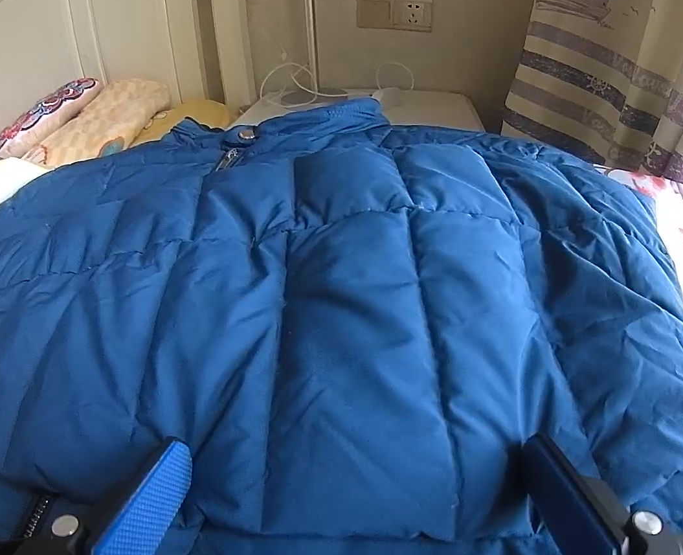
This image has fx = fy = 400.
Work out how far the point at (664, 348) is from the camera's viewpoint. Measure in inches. 4.1 inches.
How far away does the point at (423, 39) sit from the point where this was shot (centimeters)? 77.5 centimeters.
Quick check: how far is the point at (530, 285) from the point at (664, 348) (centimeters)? 5.7 centimeters.
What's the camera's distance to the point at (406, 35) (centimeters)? 77.4 centimeters.
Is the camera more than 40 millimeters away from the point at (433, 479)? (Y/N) Y.
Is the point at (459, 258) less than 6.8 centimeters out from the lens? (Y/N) N.
